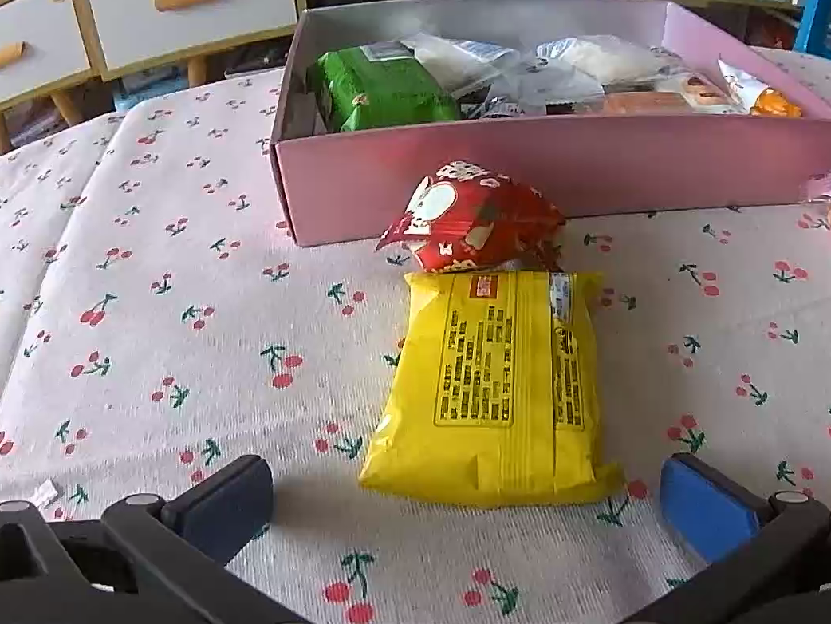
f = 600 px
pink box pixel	x=550, y=168
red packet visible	True
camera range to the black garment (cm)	Not in the image
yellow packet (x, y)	x=498, y=392
